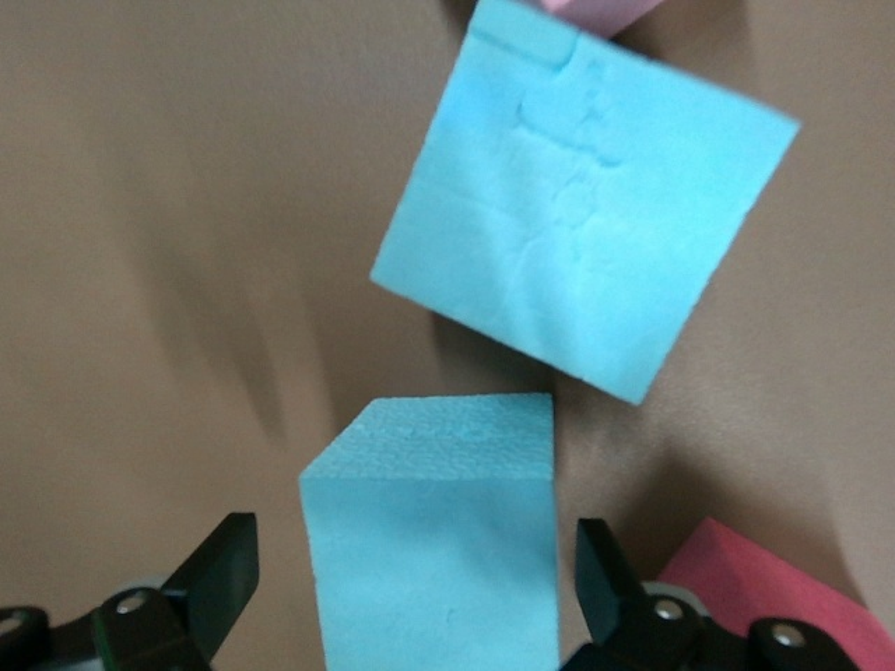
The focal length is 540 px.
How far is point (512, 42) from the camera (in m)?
0.098
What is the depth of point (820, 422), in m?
0.160
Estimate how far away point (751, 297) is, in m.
0.156
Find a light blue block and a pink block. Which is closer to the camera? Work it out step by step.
Light blue block: at (589, 178), depth ≈ 10.1 cm
Pink block: at (744, 583), depth ≈ 14.1 cm
Depths: 10.1 < 14.1
Closer: light blue block
